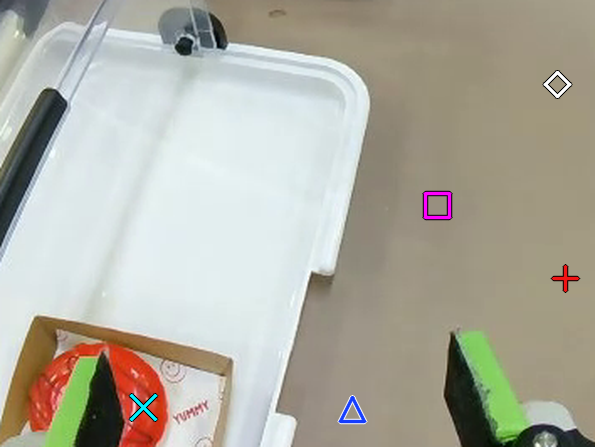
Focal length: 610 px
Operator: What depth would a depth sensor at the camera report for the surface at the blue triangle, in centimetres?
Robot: 40.1 cm
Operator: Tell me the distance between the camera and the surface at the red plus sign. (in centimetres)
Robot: 43.5 cm
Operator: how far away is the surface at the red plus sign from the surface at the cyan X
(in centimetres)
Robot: 31.6 cm
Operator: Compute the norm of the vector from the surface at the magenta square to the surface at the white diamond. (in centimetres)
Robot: 17.4 cm
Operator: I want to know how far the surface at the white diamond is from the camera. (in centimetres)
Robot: 50.7 cm
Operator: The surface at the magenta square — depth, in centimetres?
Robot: 46.1 cm
